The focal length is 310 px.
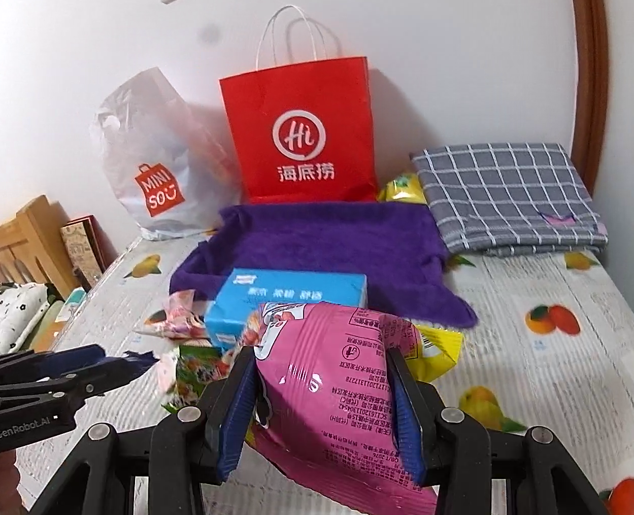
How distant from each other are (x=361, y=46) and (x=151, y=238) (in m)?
0.545

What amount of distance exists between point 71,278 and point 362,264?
0.932 metres

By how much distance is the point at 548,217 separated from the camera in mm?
408

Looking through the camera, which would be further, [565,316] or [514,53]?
[514,53]

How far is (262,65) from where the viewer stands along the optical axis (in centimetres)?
49.7

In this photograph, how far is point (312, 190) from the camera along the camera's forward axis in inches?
20.33

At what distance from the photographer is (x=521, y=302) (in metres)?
0.321

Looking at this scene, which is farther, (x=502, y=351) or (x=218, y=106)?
(x=218, y=106)

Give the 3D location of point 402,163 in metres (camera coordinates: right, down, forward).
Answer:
(0.166, -0.185, 0.577)

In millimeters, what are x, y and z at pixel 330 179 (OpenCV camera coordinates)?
(21, -126, 498)

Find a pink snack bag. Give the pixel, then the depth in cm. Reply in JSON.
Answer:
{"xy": [340, 386], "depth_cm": 9.1}

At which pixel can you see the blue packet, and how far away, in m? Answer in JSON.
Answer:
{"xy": [281, 292], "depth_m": 0.308}

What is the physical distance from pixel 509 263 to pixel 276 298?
12.85 inches

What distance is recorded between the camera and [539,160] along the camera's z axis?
1.515 feet

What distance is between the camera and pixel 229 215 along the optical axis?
535 mm

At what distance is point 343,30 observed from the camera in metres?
0.445

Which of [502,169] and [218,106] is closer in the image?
[502,169]

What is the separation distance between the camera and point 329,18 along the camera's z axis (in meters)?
0.433

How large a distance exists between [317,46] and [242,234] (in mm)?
365
